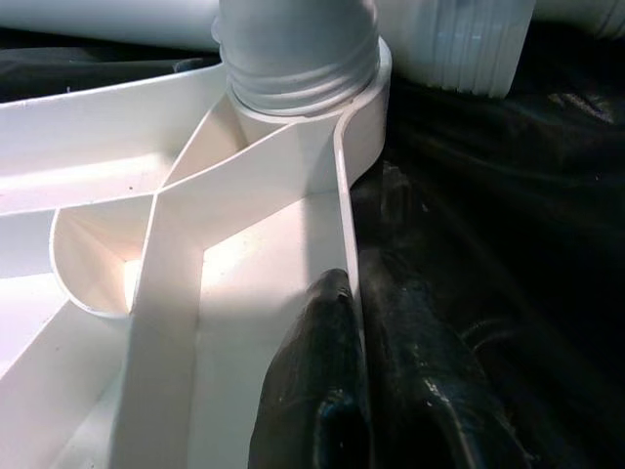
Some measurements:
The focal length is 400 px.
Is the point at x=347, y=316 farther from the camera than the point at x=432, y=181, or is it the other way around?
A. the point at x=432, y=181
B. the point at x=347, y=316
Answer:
A
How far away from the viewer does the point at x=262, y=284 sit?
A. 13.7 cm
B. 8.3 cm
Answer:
A
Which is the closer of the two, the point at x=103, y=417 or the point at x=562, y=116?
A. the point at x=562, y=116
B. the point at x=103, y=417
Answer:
B
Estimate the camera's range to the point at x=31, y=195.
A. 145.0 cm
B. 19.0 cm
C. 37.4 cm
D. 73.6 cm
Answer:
B
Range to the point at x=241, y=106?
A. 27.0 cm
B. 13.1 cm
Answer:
B
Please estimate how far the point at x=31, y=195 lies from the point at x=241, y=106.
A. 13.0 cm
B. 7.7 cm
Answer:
A
